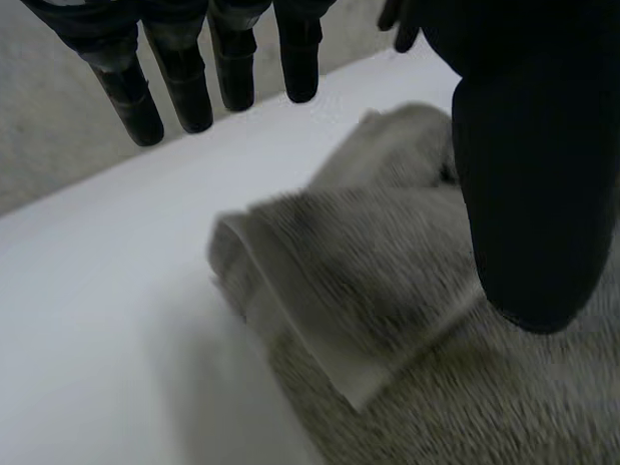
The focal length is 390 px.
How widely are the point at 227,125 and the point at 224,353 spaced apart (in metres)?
0.457

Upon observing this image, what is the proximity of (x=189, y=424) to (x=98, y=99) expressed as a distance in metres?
0.518

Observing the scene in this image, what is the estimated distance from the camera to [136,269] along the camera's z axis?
43.5 cm

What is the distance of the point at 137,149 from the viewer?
2.138ft

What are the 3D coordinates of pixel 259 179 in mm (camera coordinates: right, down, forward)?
(-68, -71, 537)

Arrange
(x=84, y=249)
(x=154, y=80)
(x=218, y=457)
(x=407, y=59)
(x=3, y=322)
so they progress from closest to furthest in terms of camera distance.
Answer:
(x=218, y=457)
(x=3, y=322)
(x=84, y=249)
(x=154, y=80)
(x=407, y=59)

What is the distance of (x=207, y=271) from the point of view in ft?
1.386

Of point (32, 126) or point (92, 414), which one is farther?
point (32, 126)

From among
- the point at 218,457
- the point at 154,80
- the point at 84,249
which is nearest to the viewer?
the point at 218,457

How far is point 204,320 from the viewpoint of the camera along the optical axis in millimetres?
372

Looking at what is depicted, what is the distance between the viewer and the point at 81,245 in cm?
48.0

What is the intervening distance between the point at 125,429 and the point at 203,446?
2.56 inches

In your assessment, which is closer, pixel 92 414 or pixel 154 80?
pixel 92 414

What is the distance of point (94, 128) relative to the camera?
61.1 centimetres

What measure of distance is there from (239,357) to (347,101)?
1.632 feet

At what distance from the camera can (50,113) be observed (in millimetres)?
573

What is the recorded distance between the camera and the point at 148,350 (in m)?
0.351

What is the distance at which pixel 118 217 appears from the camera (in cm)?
51.7

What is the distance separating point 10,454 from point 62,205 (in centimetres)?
36.3

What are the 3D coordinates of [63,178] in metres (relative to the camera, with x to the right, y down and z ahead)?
(-0.382, -0.083, 0.607)

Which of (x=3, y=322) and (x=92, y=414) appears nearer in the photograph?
(x=92, y=414)

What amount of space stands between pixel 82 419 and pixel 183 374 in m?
0.081

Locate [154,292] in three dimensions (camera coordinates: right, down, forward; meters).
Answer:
(-0.161, 0.062, 0.405)
